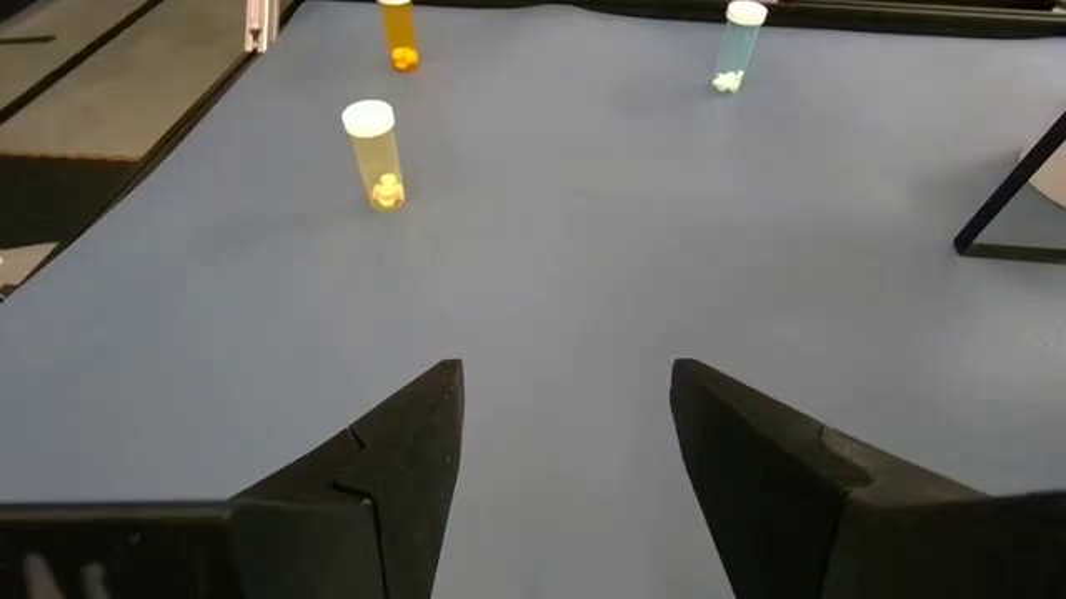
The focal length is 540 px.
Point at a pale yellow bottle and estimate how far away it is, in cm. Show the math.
Location: (368, 117)
Edge pixels: (363, 100), (397, 208)
Span in pixels = √((397 - 363)² + (208 - 100)²) = 113 px
Physical span ≈ 6.5 cm
Depth = focal length × physical span / span in pixels = 540 × 6.5 / 113 = 31.1 cm
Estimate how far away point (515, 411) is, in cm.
24.4
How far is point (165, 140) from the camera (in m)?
0.374
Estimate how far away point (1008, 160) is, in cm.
37.1
